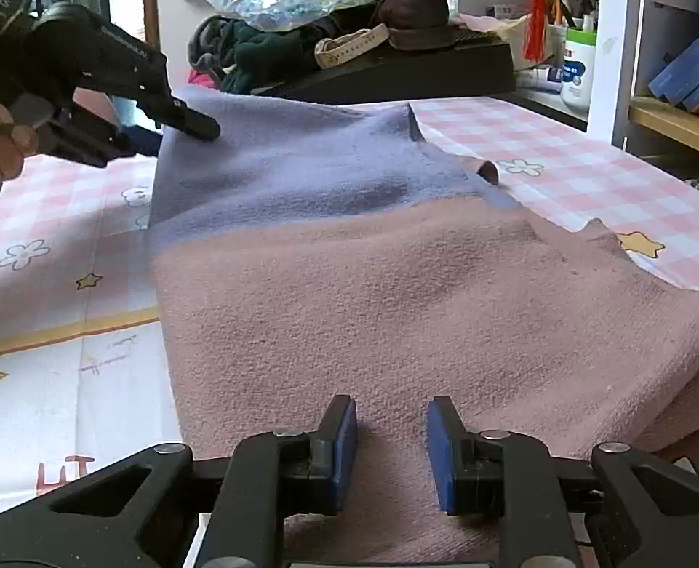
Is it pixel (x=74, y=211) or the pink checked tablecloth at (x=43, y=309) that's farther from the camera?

pixel (x=74, y=211)

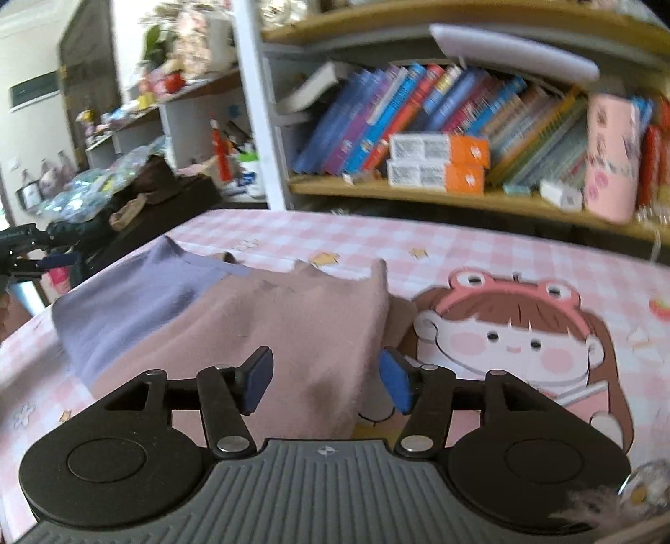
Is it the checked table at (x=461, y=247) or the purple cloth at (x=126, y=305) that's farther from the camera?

the checked table

